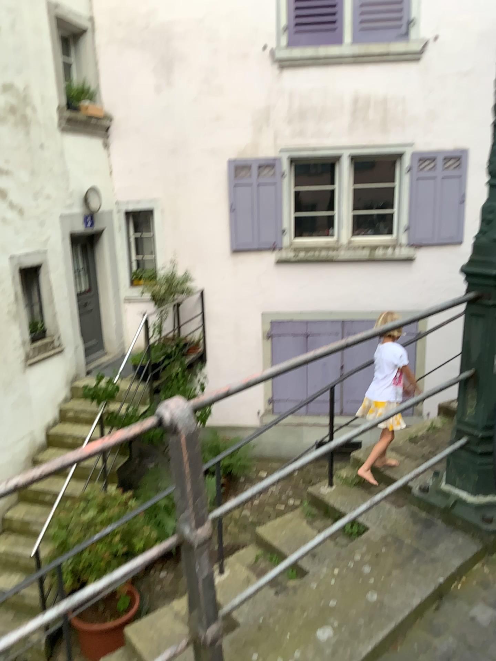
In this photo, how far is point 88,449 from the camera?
1.26 m

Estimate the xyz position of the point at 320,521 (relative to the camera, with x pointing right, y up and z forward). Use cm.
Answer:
(53, -143, 405)

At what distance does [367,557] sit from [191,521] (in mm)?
1079

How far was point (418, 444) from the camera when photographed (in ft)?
15.1

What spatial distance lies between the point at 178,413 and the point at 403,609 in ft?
3.95

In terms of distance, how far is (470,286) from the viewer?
211cm

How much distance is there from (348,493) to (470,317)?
2.54 meters

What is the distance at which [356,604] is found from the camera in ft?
6.28

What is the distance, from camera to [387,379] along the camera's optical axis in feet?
13.6

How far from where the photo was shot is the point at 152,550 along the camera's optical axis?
151cm

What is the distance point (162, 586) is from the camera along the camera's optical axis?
3885mm

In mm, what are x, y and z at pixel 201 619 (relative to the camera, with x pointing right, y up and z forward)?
(-124, -761, 1431)

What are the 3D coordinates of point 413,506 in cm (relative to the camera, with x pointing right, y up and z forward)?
(72, -78, 240)

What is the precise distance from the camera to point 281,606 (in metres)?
1.95

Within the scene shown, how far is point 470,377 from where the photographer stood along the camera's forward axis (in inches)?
86.1
